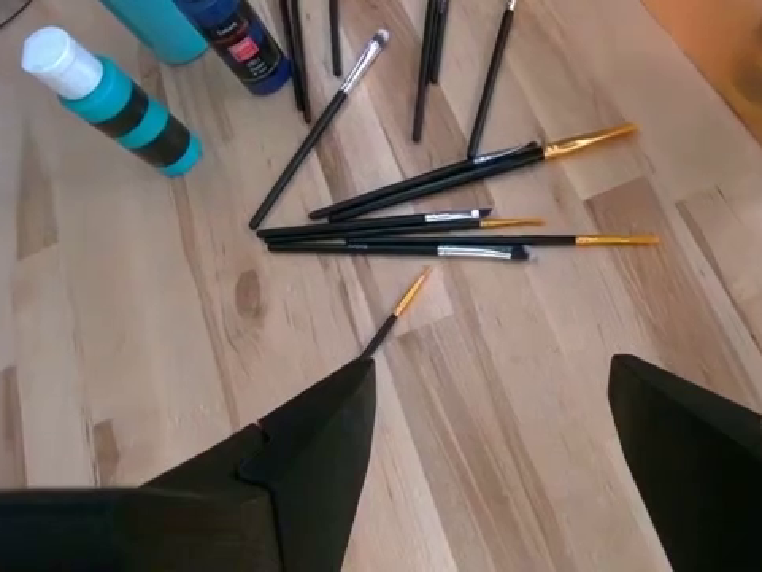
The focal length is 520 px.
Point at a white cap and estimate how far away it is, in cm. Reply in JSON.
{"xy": [59, 62], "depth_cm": 24.4}
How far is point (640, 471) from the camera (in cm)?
9.2
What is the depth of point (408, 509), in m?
0.256
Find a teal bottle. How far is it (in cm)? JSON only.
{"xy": [102, 96], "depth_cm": 26.6}
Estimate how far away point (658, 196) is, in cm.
27.9
